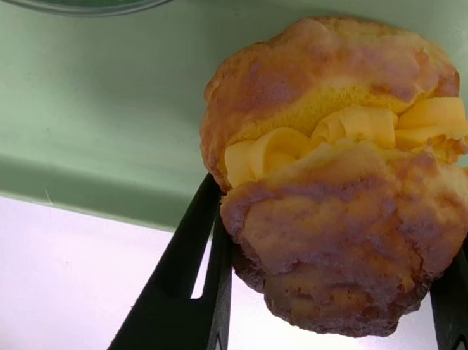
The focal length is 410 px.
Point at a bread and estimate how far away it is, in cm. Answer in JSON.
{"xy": [348, 205], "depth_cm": 8.9}
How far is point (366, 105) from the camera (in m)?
0.099
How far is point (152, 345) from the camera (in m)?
0.081
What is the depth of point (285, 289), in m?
0.101
